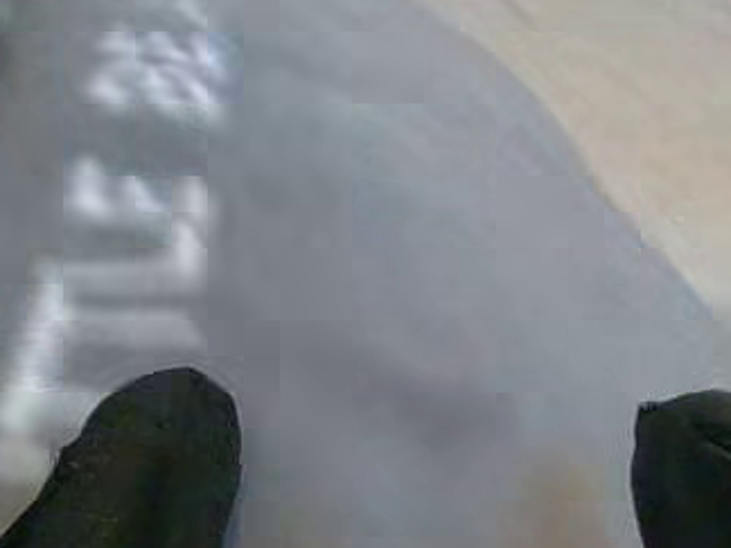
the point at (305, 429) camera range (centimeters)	12.2
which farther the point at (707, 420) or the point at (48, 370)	point at (48, 370)
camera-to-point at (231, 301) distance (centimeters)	14.5
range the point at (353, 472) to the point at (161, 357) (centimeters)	3.6
